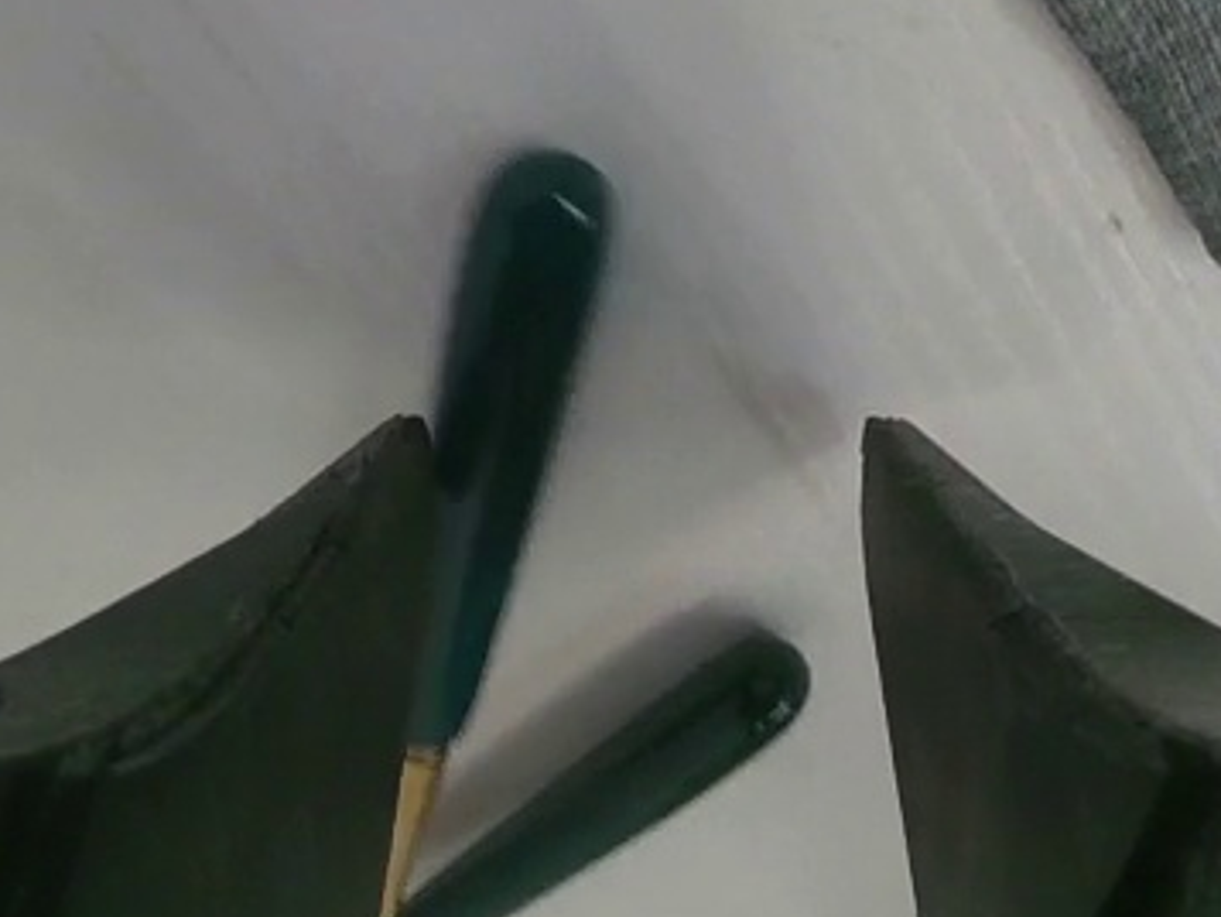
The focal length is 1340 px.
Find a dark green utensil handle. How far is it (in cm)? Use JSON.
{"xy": [740, 696], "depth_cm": 17.5}
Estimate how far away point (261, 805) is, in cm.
8.5
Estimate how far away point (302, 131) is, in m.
0.150
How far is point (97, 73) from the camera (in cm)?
15.0
